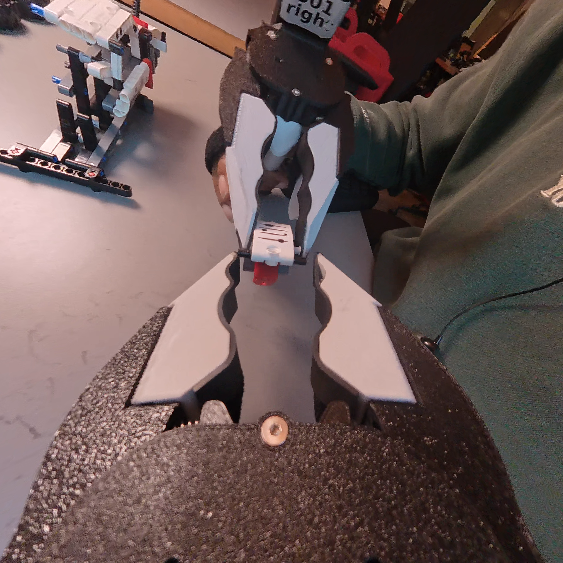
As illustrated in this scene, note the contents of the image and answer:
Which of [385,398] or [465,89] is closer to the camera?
[385,398]

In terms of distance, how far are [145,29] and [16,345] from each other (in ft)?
0.966

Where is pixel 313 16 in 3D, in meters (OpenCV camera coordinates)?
(0.021, -0.173, 0.154)

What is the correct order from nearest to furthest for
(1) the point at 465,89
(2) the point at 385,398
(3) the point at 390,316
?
(2) the point at 385,398 < (3) the point at 390,316 < (1) the point at 465,89

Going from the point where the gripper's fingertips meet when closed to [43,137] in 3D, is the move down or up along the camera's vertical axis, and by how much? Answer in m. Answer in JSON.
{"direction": "up", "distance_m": 0.114}

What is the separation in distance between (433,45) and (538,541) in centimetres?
117.0

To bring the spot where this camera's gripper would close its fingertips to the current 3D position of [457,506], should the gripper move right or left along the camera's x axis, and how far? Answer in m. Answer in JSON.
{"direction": "right", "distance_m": 0.031}

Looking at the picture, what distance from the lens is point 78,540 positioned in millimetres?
38

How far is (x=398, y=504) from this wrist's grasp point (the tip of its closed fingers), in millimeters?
125

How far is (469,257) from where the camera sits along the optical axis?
0.189m

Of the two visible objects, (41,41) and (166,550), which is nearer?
(166,550)

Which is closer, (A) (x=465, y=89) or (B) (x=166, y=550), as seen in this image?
(B) (x=166, y=550)

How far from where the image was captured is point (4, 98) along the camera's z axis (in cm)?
21.5

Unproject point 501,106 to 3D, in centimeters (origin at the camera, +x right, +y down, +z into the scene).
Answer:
(20.1, -16.1, 21.6)

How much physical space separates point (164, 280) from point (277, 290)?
0.096 meters

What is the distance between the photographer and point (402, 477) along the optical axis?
45 mm

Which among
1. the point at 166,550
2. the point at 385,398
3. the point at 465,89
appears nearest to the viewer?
the point at 166,550

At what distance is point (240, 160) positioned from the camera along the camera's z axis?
0.146 meters

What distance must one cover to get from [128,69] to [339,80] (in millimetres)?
210

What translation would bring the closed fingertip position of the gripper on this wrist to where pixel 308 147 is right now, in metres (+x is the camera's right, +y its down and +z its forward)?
(0.018, -0.078, 0.010)

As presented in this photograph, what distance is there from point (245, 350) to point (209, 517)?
141 mm

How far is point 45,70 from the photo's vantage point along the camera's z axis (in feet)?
0.833

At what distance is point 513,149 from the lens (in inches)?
7.96

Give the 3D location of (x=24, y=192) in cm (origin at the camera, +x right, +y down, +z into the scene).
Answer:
(-19.4, -6.7, 17.8)

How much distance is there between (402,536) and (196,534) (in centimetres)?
3.4

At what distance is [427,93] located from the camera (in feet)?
10.010

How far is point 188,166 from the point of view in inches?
10.35
